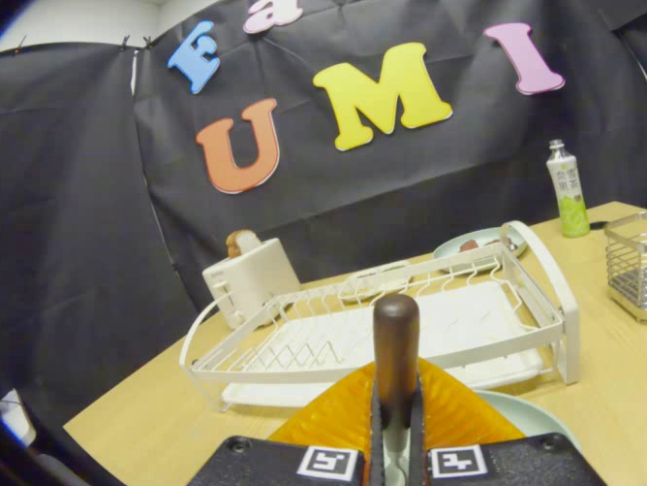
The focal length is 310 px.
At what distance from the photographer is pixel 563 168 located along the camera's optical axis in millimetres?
431

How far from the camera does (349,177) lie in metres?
0.87

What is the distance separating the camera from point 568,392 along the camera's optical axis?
156mm

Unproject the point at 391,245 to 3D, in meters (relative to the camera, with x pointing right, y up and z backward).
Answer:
(0.191, -0.010, -0.867)

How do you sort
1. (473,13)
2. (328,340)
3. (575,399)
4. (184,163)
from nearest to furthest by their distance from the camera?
(575,399) → (328,340) → (473,13) → (184,163)

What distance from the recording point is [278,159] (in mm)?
915

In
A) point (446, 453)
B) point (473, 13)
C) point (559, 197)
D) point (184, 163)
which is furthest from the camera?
point (184, 163)

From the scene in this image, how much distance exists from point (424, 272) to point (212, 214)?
2.588 ft

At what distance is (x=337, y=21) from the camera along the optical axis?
76.6 cm

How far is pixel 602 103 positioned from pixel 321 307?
1.03 metres

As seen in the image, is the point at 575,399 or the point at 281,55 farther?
the point at 281,55

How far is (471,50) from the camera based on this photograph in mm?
675

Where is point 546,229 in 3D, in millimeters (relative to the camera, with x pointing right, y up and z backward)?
(542, 38, -624)

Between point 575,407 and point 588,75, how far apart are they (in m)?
1.03

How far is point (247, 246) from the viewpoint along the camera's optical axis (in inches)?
26.29

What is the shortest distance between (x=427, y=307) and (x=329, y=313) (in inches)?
6.72

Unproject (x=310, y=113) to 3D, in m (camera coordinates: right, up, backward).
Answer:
(-0.057, 0.436, -0.861)

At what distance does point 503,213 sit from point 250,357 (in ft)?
2.42

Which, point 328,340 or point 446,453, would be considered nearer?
point 446,453

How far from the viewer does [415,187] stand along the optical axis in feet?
2.67

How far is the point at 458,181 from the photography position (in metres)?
0.77

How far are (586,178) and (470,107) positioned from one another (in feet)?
1.38

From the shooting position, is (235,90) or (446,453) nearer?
(446,453)
